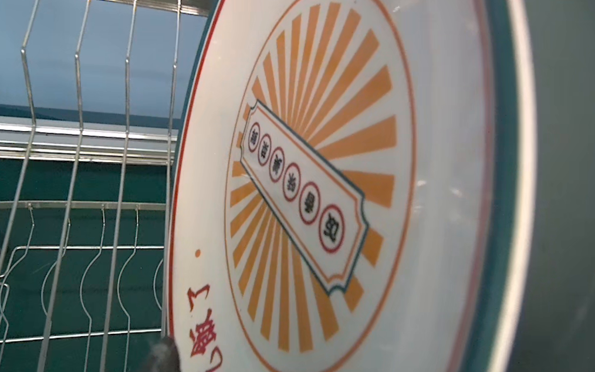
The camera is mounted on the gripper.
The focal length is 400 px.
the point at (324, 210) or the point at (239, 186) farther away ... the point at (239, 186)
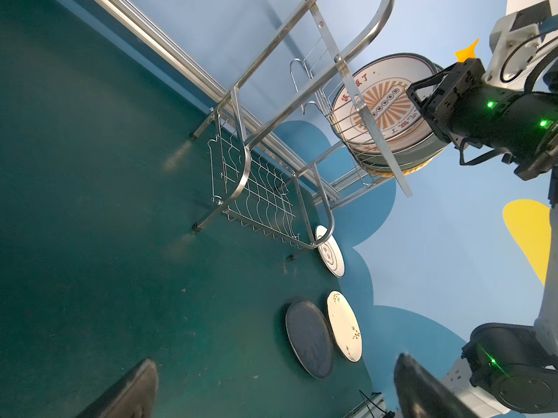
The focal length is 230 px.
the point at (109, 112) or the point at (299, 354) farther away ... the point at (299, 354)
